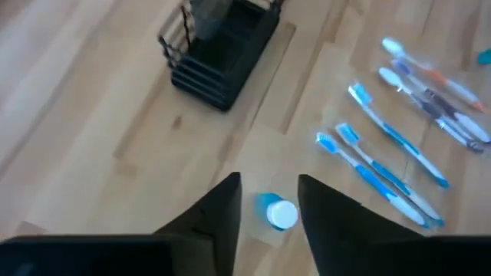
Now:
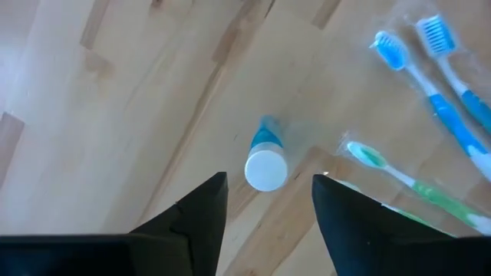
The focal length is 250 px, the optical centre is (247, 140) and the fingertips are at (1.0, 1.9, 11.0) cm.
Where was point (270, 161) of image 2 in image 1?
[286, 207]
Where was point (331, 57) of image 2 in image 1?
[293, 150]
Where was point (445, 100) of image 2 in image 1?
[364, 168]
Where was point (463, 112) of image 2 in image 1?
[375, 173]
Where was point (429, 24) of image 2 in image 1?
[342, 127]
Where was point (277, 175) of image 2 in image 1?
[291, 216]
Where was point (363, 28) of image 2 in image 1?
[308, 131]
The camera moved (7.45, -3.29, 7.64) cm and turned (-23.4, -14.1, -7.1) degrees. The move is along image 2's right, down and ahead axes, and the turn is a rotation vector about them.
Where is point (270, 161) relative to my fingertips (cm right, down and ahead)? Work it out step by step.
In image 1: (286, 207)
Lens distortion: small
With the camera's turn undone = (286, 207) rotated by (23.4, 14.1, 7.1) degrees = (349, 112)
Shift in x = 349 − 270 = 79 px
Pixels from centre = 349 − 247 = 102 px
Depth = (focal length × move right − pixels from centre × move ahead) ÷ shift = (250 × 7.45 − 102 × 7.64) ÷ 79 = (1862.5 − 779.28) ÷ 79 = 1083.22 ÷ 79 = 13.7 cm
Right of the camera = (x − centre x) × depth ÷ focal length = (270 − 247) × 13.7 ÷ 250 = 1.3 cm
Down from the camera = (y − centre y) × depth ÷ focal length = (161 − 140) × 13.7 ÷ 250 = 1.2 cm
From the fingertips = (right, down, depth) − fingertips = (1.3, 1.2, 13.7) − (1.0, 1.9, 11.0) = (0.3, -0.7, 2.7) cm
If I closed now, would that point be between the fingertips? no
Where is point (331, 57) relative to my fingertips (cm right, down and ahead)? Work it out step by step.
In image 1: (293, 150)
Lens distortion: small
With the camera's turn undone = (293, 150) rotated by (23.4, 14.1, 7.1) degrees = (373, 51)
Shift in x = 373 − 331 = 42 px
Pixels from centre = 373 − 247 = 126 px
Depth = (focal length × move right − pixels from centre × move ahead) ÷ shift = (250 × 7.45 − 126 × 7.64) ÷ 42 = (1862.5 − 962.64) ÷ 42 = 899.86 ÷ 42 = 21.4 cm
Right of the camera = (x − centre x) × depth ÷ focal length = (331 − 247) × 21.4 ÷ 250 = 7.2 cm
Down from the camera = (y − centre y) × depth ÷ focal length = (57 − 140) × 21.4 ÷ 250 = -7.1 cm
From the fingertips = (right, down, depth) − fingertips = (7.2, -7.1, 21.4) − (1.0, 1.9, 11.0) = (6.2, -9.0, 10.4) cm
If I closed now, would that point be between the fingertips? no
